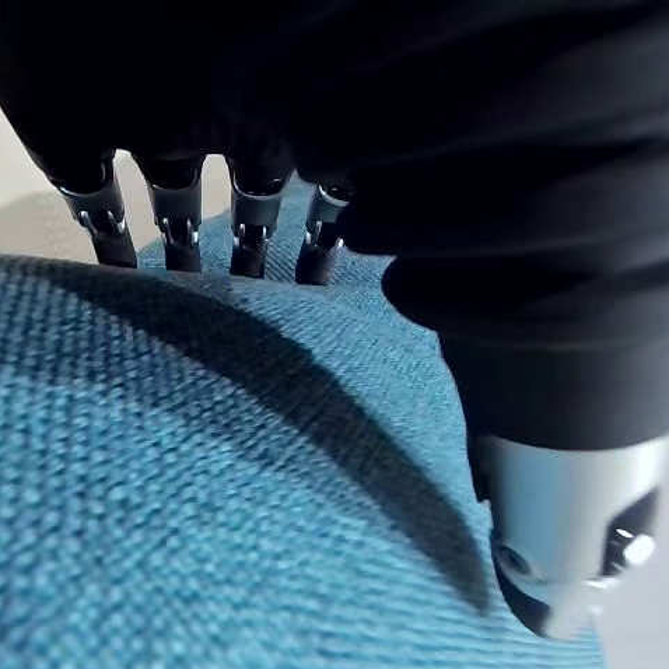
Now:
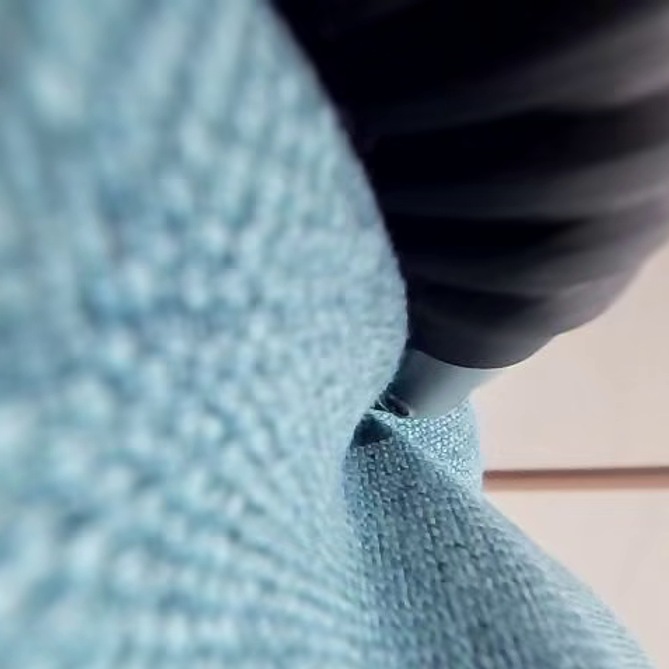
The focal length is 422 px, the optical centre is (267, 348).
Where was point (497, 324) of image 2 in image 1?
on the gripper
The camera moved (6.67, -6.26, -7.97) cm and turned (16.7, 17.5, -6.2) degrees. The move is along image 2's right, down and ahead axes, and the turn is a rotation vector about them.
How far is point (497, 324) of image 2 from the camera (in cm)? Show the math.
In image 1: it moves with the camera, so can't triangulate
Depth ≈ 8.3 cm
